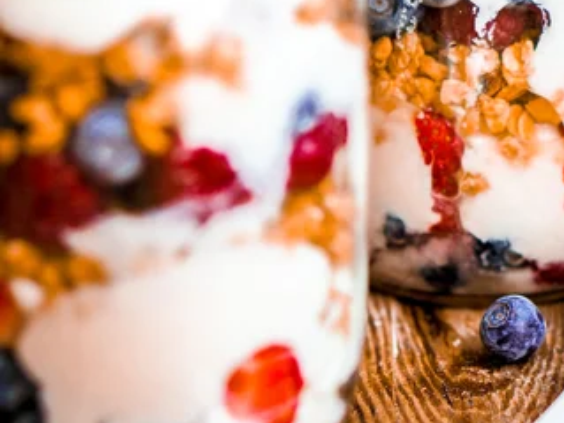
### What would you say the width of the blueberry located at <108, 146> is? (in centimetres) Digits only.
1.3

